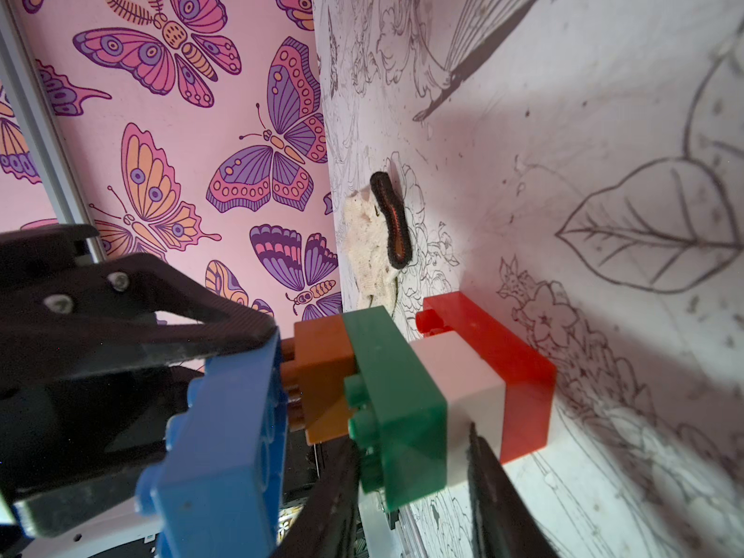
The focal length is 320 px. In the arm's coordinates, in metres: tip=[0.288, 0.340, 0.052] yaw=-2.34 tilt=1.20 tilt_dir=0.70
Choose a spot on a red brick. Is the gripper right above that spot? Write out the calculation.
Red brick: at (516, 382)
Where the gripper would land: (415, 457)
Gap right in the image ≈ 0.005 m
Gap up in the image ≈ 0.021 m
Image right, in the arm's axes = (cos(yaw), sin(yaw)) = (cos(-2.34), sin(-2.34)) = (-0.696, -0.718)
Image up, in the arm's axes = (-sin(yaw), cos(yaw)) = (0.718, -0.696)
Move = gap right * image right + gap up * image up = 0.005 * (-0.696, -0.718) + 0.021 * (0.718, -0.696) = (0.012, -0.018) m
New position = tip + move = (0.288, 0.340) + (0.012, -0.018) = (0.300, 0.322) m
Distance to move = sqrt(0.012^2 + (-0.018)^2) = 0.022 m
Lined up (within 0.02 m)? 0.022 >= 0.02, so no
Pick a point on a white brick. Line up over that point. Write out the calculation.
White brick: at (458, 386)
Where the gripper would land: (415, 457)
Gap right in the image ≈ 0.002 m
Gap up in the image ≈ 0.021 m
Image right, in the arm's axes = (cos(yaw), sin(yaw)) = (cos(-2.34), sin(-2.34)) = (-0.696, -0.718)
Image up, in the arm's axes = (-sin(yaw), cos(yaw)) = (0.718, -0.696)
Move = gap right * image right + gap up * image up = 0.002 * (-0.696, -0.718) + 0.021 * (0.718, -0.696) = (0.014, -0.016) m
New position = tip + move = (0.288, 0.340) + (0.014, -0.016) = (0.302, 0.324) m
Distance to move = sqrt(0.014^2 + (-0.016)^2) = 0.021 m
Lined up to begin with (within 0.02 m)? 0.021 >= 0.02, so no
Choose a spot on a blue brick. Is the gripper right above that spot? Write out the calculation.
Blue brick: at (218, 440)
Where the gripper would land: (415, 457)
Gap right in the image ≈ -0.007 m
Gap up in the image ≈ 0.017 m
Image right, in the arm's axes = (cos(yaw), sin(yaw)) = (cos(-2.34), sin(-2.34)) = (-0.696, -0.718)
Image up, in the arm's axes = (-sin(yaw), cos(yaw)) = (0.718, -0.696)
Move = gap right * image right + gap up * image up = -0.007 * (-0.696, -0.718) + 0.017 * (0.718, -0.696) = (0.017, -0.007) m
New position = tip + move = (0.288, 0.340) + (0.017, -0.007) = (0.305, 0.333) m
Distance to move = sqrt(0.017^2 + (-0.007)^2) = 0.018 m
Lined up (within 0.02 m)? 0.018 < 0.02, so yes
